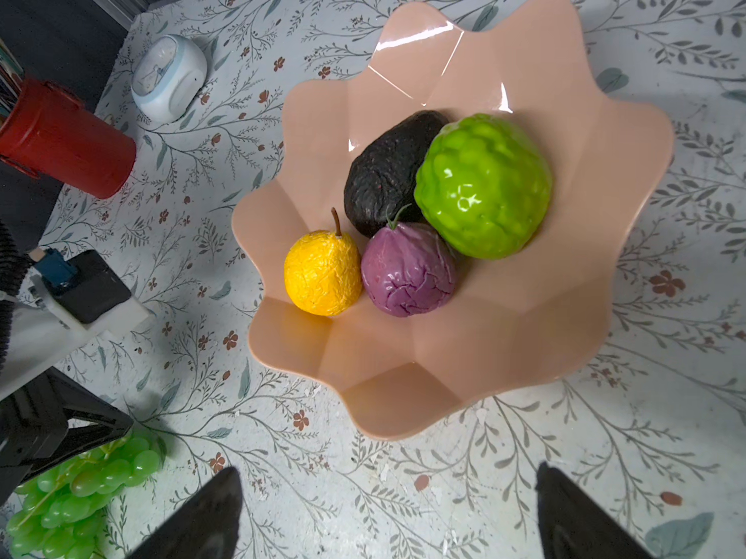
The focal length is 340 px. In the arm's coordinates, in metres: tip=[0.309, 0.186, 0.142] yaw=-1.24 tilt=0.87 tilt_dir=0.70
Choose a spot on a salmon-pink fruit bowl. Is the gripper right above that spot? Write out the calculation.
Salmon-pink fruit bowl: at (521, 327)
Going straight down, the gripper lands at: (471, 448)
Offset right in the picture ≈ 0.038 m
Offset up in the picture ≈ 0.060 m
Picture right, in the arm's axes = (cos(yaw), sin(yaw)) = (cos(-1.24), sin(-1.24)) = (0.325, -0.946)
Picture up, in the arm's axes = (-sin(yaw), cos(yaw)) = (0.946, 0.325)
Move = offset right · picture right + offset up · picture up = 0.038 · (0.325, -0.946) + 0.060 · (0.946, 0.325) = (0.069, -0.016) m
Goal = tip + move = (0.309, 0.186) + (0.069, -0.016) = (0.378, 0.170) m
Length of the move = √(0.069² + (-0.016)²) = 0.071 m
Lined up (within 0.02 m)? 0.071 ≥ 0.02, so no
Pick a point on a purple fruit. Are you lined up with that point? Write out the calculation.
Purple fruit: at (406, 259)
Going straight down, the gripper lands at: (471, 448)
Offset right in the picture ≈ -0.017 m
Offset up in the picture ≈ 0.097 m
Picture right, in the arm's axes = (cos(yaw), sin(yaw)) = (cos(-1.24), sin(-1.24)) = (0.325, -0.946)
Picture up, in the arm's axes = (-sin(yaw), cos(yaw)) = (0.946, 0.325)
Move = offset right · picture right + offset up · picture up = -0.017 · (0.325, -0.946) + 0.097 · (0.946, 0.325) = (0.086, 0.048) m
Goal = tip + move = (0.309, 0.186) + (0.086, 0.048) = (0.395, 0.234) m
Length of the move = √(0.086² + 0.048²) = 0.098 m
Lined up (within 0.02 m)? 0.098 ≥ 0.02, so no
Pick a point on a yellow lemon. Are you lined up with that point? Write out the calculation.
Yellow lemon: at (322, 266)
Going straight down, the gripper lands at: (471, 448)
Offset right in the picture ≈ -0.066 m
Offset up in the picture ≈ 0.097 m
Picture right, in the arm's axes = (cos(yaw), sin(yaw)) = (cos(-1.24), sin(-1.24)) = (0.325, -0.946)
Picture up, in the arm's axes = (-sin(yaw), cos(yaw)) = (0.946, 0.325)
Move = offset right · picture right + offset up · picture up = -0.066 · (0.325, -0.946) + 0.097 · (0.946, 0.325) = (0.070, 0.094) m
Goal = tip + move = (0.309, 0.186) + (0.070, 0.094) = (0.379, 0.280) m
Length of the move = √(0.070² + 0.094²) = 0.117 m
Lined up (within 0.02 m)? 0.117 ≥ 0.02, so no
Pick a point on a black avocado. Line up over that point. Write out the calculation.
Black avocado: at (380, 188)
Going straight down, the gripper lands at: (471, 448)
Offset right in the picture ≈ -0.034 m
Offset up in the picture ≈ 0.147 m
Picture right, in the arm's axes = (cos(yaw), sin(yaw)) = (cos(-1.24), sin(-1.24)) = (0.325, -0.946)
Picture up, in the arm's axes = (-sin(yaw), cos(yaw)) = (0.946, 0.325)
Move = offset right · picture right + offset up · picture up = -0.034 · (0.325, -0.946) + 0.147 · (0.946, 0.325) = (0.128, 0.080) m
Goal = tip + move = (0.309, 0.186) + (0.128, 0.080) = (0.437, 0.266) m
Length of the move = √(0.128² + 0.080²) = 0.151 m
Lined up already (within 0.02 m)? 0.151 ≥ 0.02, so no
